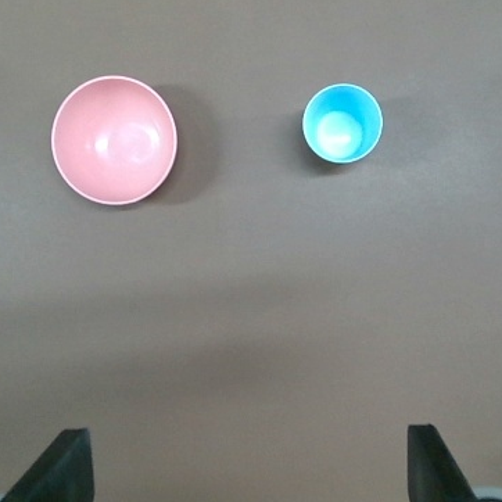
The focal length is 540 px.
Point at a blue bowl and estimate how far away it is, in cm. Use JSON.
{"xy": [344, 117], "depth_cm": 59.2}
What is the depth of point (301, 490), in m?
0.62
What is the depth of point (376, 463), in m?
0.62
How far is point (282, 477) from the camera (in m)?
0.62
